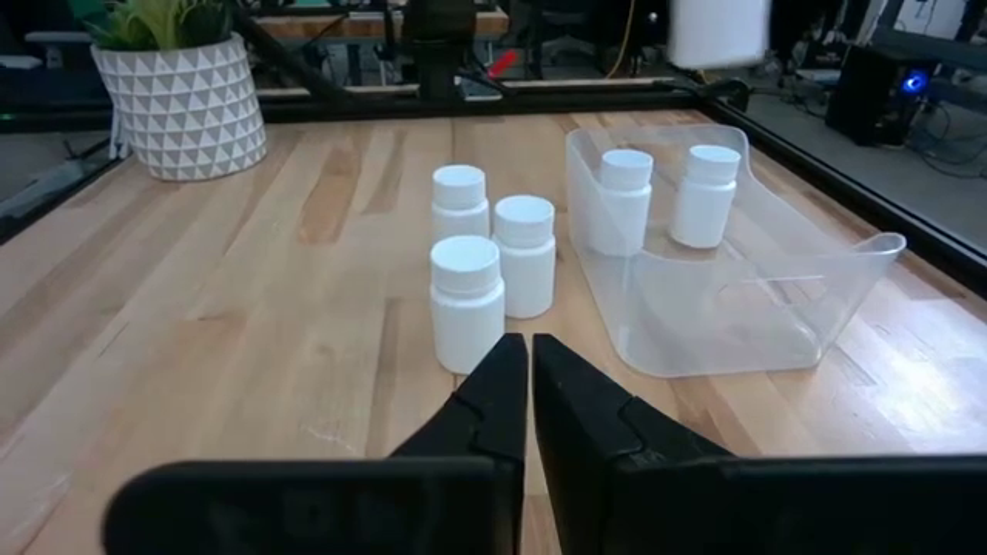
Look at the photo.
Is the round cap @ 457,182 wider than what fits between fingers that open to 2 cm?
A. No
B. Yes
Answer: B
Going from the outer bottle @ 522,213 to the round cap @ 457,182, what are the camera-frame left/right, up/down and forward/back distances?
A. 4.0 cm left / 2.5 cm up / 3.5 cm forward
B. 4.0 cm right / 2.5 cm down / 3.5 cm forward
C. 4.0 cm right / 2.5 cm up / 3.5 cm forward
D. 4.0 cm left / 2.5 cm down / 3.5 cm forward
Answer: A
